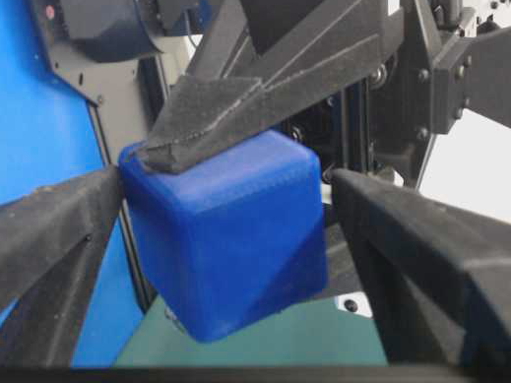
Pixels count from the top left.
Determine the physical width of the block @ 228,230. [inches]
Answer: 1.9 inches
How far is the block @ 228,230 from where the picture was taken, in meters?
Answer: 0.137 meters
